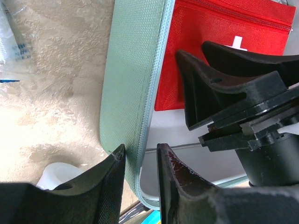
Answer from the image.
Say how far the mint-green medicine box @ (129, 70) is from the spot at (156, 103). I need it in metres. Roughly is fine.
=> 0.07
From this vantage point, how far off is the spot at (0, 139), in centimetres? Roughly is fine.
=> 16
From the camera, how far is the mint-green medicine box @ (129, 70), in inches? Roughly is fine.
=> 5
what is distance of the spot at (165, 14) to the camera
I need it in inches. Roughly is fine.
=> 4
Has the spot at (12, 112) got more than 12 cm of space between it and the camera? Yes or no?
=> yes
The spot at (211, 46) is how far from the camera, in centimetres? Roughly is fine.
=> 20
